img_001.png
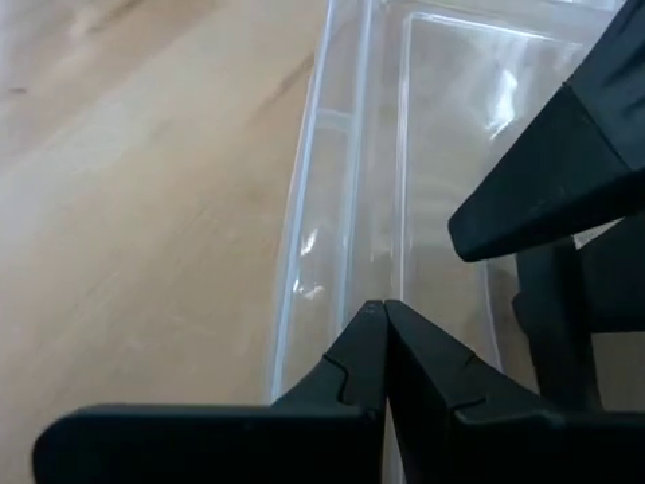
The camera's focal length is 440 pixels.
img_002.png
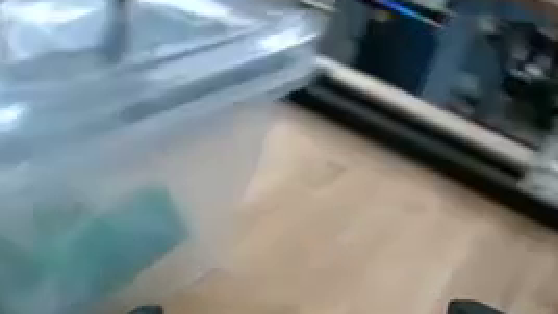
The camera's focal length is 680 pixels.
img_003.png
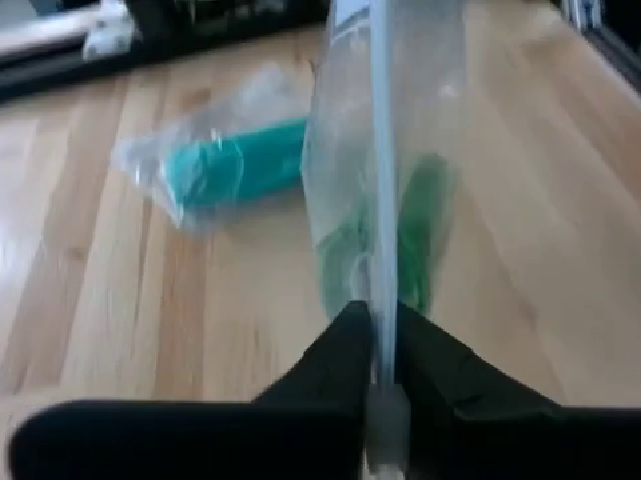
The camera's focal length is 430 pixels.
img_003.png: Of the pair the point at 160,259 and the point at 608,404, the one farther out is the point at 160,259.
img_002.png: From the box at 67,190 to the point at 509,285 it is 38.1 cm.
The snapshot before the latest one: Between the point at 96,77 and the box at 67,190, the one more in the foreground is the box at 67,190.
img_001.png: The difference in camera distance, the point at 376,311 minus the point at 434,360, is 2.6 cm.
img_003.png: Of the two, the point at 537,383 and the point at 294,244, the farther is the point at 294,244.
